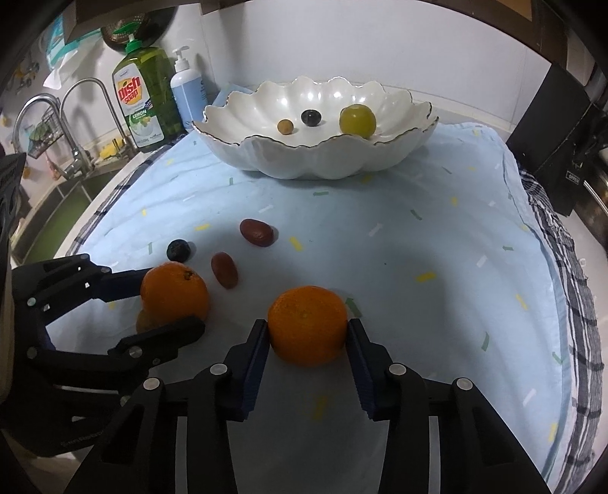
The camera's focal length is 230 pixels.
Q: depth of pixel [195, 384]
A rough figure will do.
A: Approx. 7 cm
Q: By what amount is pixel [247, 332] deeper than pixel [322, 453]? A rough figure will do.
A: Approx. 5 cm
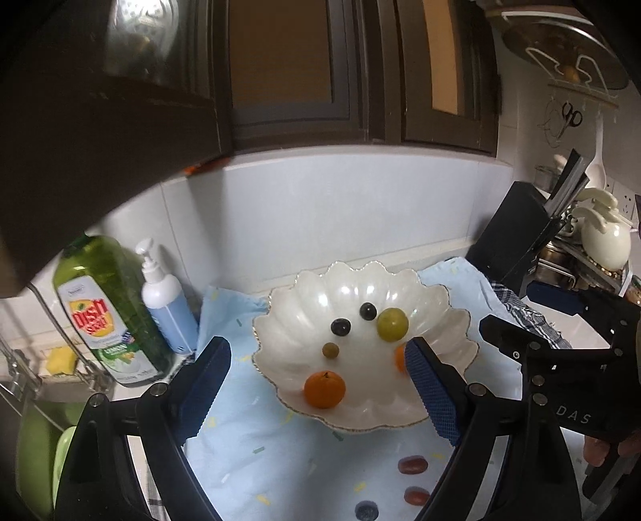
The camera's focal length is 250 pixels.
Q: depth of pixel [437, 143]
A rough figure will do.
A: Approx. 44 cm
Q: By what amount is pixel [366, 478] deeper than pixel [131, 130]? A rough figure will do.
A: Approx. 10 cm
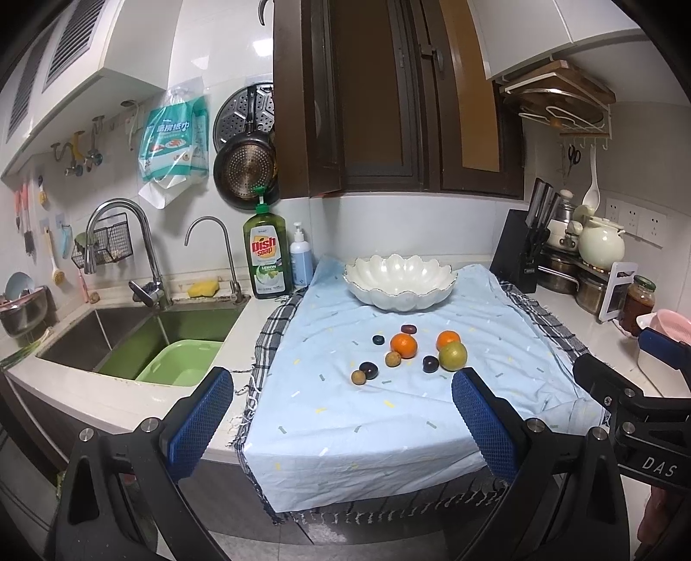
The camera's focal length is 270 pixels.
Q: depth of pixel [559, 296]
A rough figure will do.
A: Approx. 62 cm
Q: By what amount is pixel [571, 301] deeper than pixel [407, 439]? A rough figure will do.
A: Approx. 29 cm
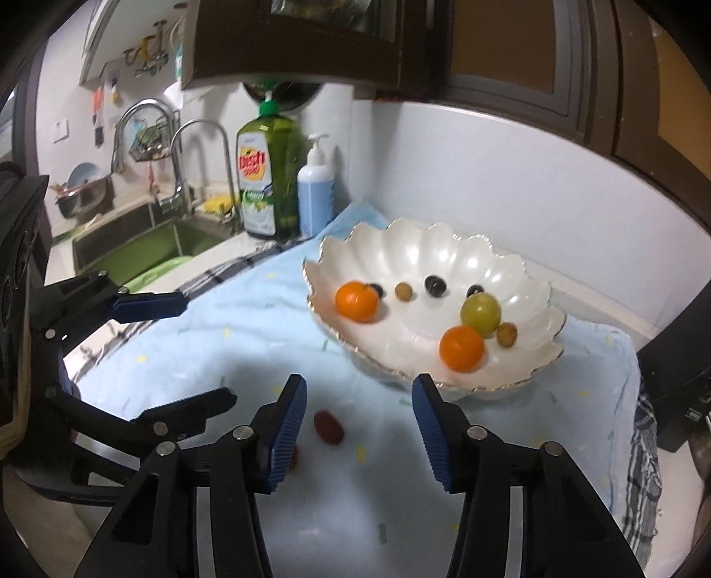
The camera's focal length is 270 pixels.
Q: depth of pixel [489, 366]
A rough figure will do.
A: Approx. 25 cm
